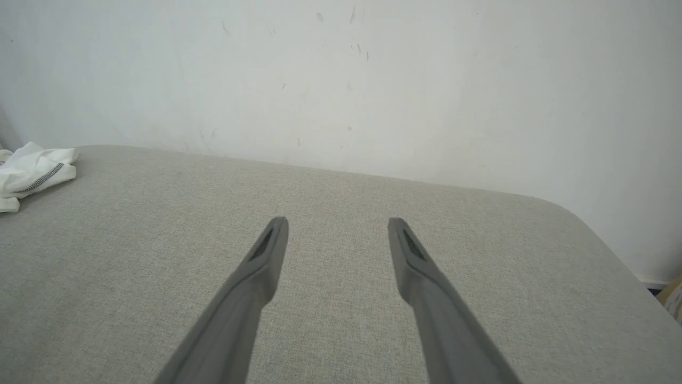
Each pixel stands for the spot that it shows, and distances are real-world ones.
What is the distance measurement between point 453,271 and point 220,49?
62.6 cm

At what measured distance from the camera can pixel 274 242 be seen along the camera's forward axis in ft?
0.317

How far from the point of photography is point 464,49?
0.493m

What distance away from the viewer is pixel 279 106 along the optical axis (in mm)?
623

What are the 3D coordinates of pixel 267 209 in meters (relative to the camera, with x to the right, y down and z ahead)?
(-0.099, 0.025, 0.371)

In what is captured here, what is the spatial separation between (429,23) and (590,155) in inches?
17.75

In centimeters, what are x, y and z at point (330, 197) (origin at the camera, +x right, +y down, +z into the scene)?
(-1.3, 0.9, 41.3)

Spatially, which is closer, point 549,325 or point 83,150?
point 549,325

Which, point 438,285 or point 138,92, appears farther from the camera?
point 138,92

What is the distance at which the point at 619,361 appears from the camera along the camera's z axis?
22.5 cm

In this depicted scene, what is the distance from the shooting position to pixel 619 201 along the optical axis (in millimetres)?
597

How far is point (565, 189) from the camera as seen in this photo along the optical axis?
0.607 m

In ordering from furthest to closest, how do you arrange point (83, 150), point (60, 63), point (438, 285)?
point (60, 63)
point (83, 150)
point (438, 285)

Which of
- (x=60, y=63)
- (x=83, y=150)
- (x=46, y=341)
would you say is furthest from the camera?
(x=60, y=63)

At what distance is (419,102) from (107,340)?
597mm

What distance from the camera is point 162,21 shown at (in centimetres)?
56.2

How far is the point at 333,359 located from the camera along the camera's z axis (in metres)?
0.218

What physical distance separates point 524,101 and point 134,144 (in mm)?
1012

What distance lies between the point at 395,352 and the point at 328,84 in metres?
0.516

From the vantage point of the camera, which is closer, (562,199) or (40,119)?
(562,199)

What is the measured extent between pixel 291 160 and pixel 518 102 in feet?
1.729

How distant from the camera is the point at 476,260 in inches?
12.68

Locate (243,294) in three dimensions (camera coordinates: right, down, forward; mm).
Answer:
(-27, 29, 76)
